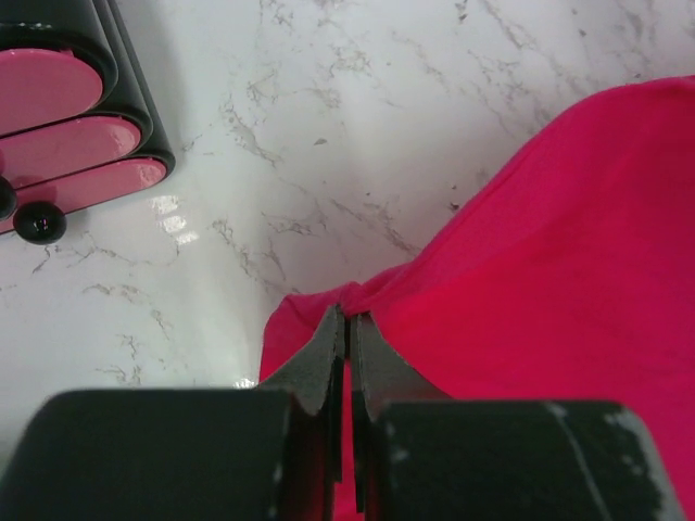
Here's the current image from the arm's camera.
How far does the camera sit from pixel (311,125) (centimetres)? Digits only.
37.4
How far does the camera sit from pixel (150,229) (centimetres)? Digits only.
33.7
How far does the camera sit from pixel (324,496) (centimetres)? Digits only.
6.6
